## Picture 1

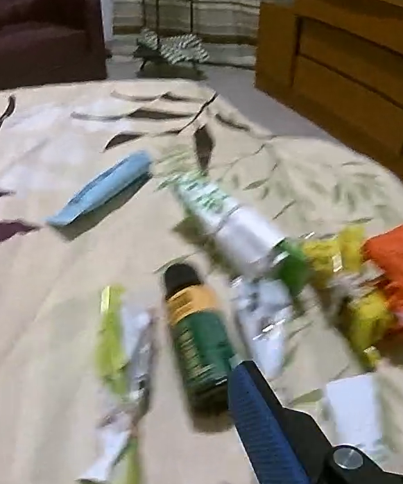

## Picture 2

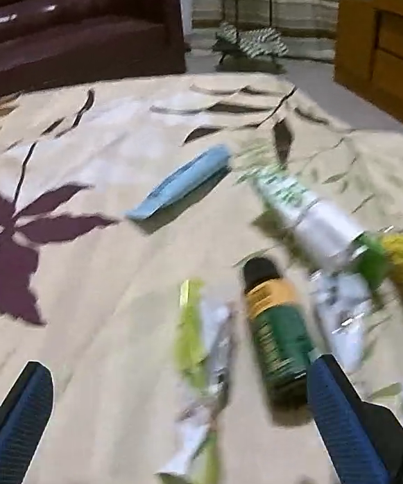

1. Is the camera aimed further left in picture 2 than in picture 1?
Yes.
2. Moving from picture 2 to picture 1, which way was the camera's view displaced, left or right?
Right.
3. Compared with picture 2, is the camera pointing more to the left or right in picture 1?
Right.
